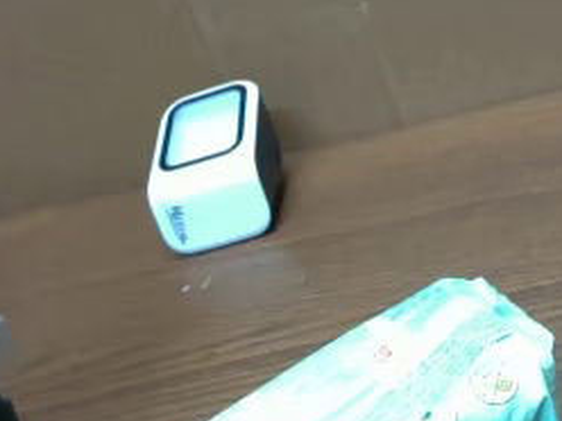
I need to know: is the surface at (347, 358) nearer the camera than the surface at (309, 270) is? Yes
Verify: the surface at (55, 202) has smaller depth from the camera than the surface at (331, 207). No
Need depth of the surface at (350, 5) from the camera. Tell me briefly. That's 59.7 centimetres.
